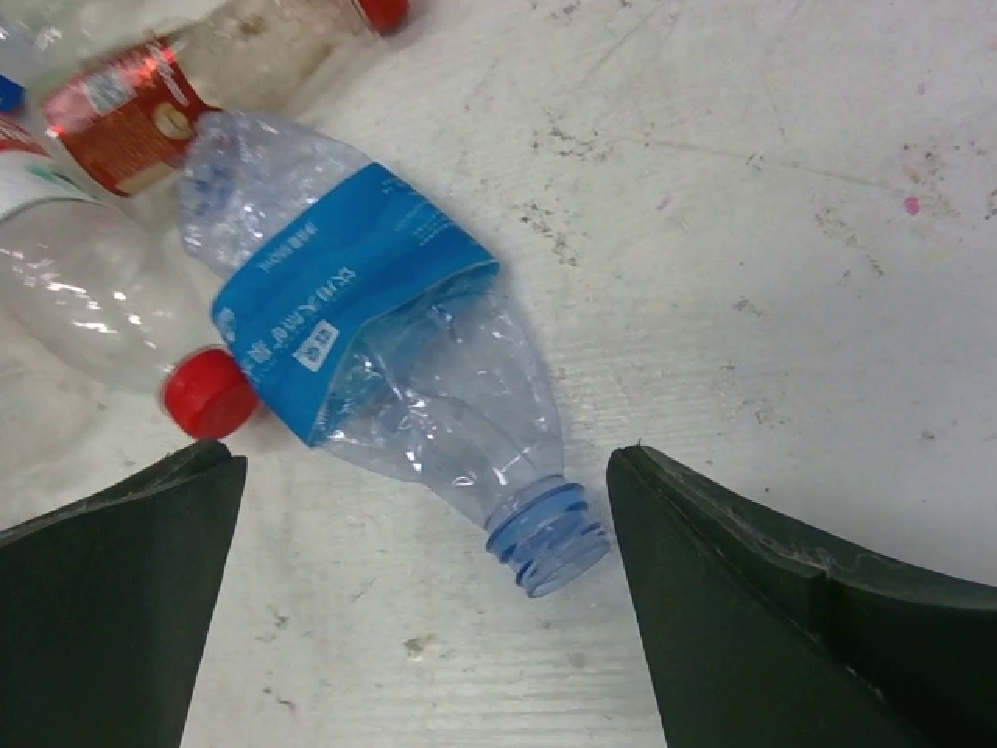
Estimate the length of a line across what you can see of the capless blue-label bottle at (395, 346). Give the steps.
True size ≈ 8.7 cm
Endpoints: (312, 446), (481, 244)
Apparent size = √((481 − 312)² + (446 − 244)²) = 263 px
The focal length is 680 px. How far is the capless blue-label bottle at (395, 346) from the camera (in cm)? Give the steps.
Depth = focal length × true size / apparent size = 680 × 8.7 / 263 = 22.5 cm
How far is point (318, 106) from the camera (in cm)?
27.3
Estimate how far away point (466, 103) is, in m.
0.255
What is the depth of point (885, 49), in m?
0.203
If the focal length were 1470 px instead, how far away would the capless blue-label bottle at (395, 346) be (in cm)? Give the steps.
Depth = focal length × true size / apparent size = 1470 × 8.7 / 263 = 48.6 cm
